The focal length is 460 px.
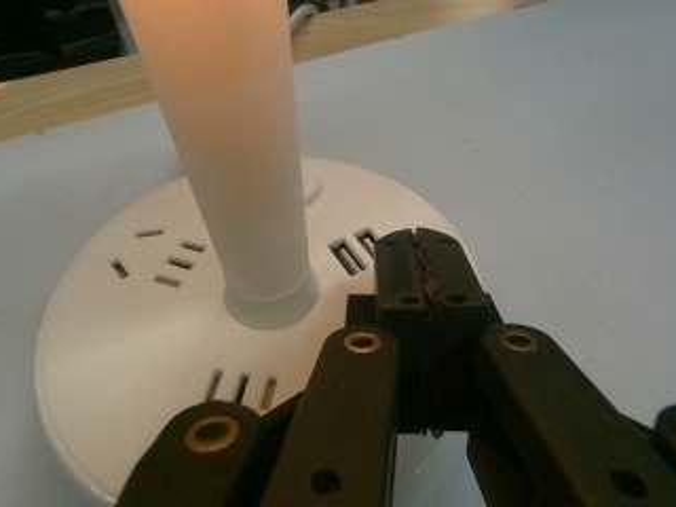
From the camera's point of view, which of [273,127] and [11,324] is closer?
[273,127]

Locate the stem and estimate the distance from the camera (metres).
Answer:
(239, 148), 0.077 metres

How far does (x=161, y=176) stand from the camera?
0.20 metres

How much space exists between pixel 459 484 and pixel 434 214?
75 millimetres

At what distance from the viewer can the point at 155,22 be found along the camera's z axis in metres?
0.06

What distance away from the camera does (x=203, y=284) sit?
12.3 cm

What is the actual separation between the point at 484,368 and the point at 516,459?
1.3cm

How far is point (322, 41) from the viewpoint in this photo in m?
0.30

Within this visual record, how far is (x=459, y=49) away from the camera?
0.27 metres

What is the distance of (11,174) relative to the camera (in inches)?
7.82

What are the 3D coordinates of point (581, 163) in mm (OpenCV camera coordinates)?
(110, -41, 199)

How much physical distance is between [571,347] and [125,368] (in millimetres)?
127

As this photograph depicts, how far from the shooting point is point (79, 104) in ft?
0.88

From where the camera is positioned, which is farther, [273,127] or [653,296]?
[653,296]

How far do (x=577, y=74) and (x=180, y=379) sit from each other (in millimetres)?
258

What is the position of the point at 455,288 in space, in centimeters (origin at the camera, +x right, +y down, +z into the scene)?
(2.1, 0.6, 8.0)

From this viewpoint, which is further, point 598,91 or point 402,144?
point 598,91

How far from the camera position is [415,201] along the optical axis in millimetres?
143
